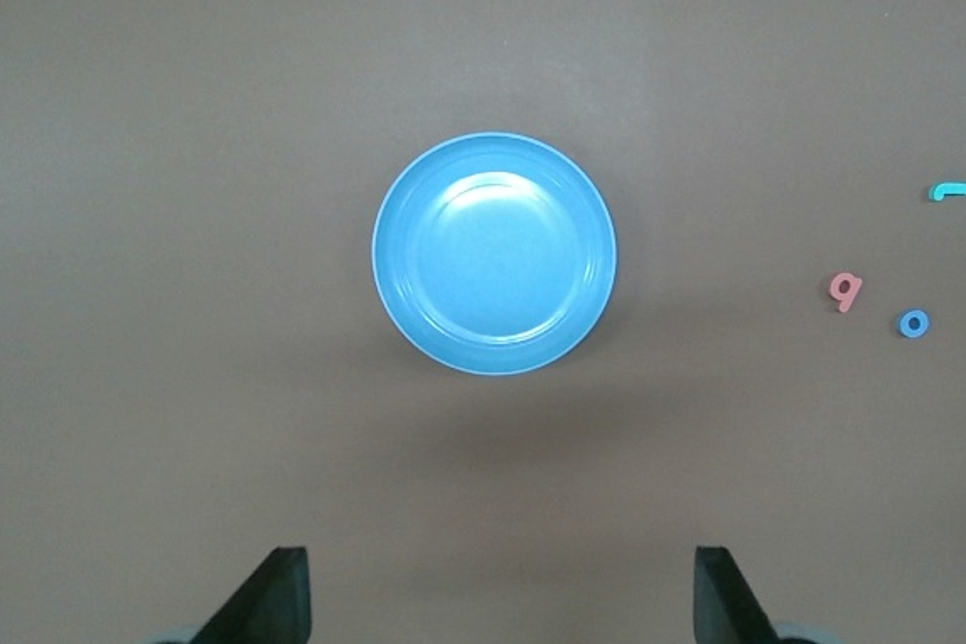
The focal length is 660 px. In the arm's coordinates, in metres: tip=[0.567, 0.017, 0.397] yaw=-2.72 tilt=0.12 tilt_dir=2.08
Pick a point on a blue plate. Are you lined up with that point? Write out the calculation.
Blue plate: at (496, 253)
Where the gripper would land: (527, 291)
Gap right in the image ≈ -0.025 m
Gap up in the image ≈ 0.032 m
Image right, in the arm's axes = (cos(yaw), sin(yaw)) = (cos(-2.72), sin(-2.72)) = (-0.912, -0.409)
Image up, in the arm's axes = (-sin(yaw), cos(yaw)) = (0.409, -0.912)
Move = gap right * image right + gap up * image up = -0.025 * (-0.912, -0.409) + 0.032 * (0.409, -0.912) = (0.036, -0.019) m
Goal = tip + move = (0.567, 0.017) + (0.036, -0.019) = (0.603, -0.002) m
Length of the move = sqrt(0.036^2 + (-0.019)^2) = 0.041 m
Lined up (within 0.02 m)? 0.041 >= 0.02, so no
